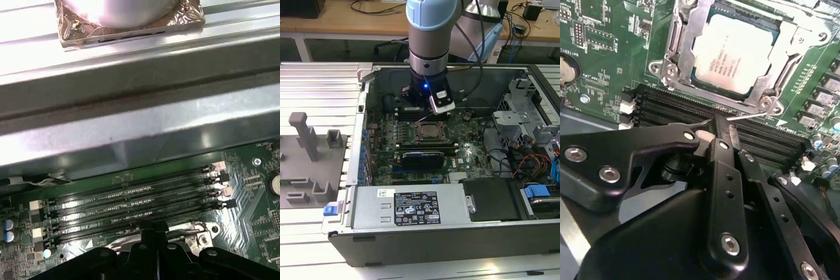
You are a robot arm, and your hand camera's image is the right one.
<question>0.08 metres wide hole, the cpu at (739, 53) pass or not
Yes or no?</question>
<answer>Yes.</answer>
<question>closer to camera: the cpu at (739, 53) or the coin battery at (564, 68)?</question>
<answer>The cpu, I think.</answer>
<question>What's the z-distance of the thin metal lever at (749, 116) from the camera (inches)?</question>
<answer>7.2 inches or so.</answer>
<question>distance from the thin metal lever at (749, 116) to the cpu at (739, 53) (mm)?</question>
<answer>Just about 53 millimetres.</answer>
